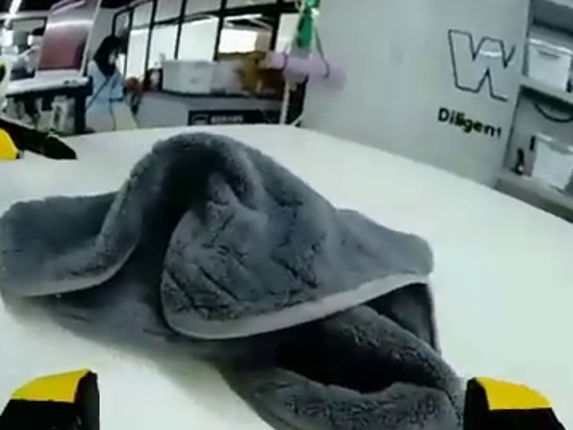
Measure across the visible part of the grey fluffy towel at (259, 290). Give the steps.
Real span ≈ 11.1 cm
Edges: (221, 370), (309, 188)
Span in pixels = sqrt((309 - 221)^2 + (370 - 188)^2) = 202 px
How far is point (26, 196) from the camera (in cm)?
34.2
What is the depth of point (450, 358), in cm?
19.6
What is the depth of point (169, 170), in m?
0.182
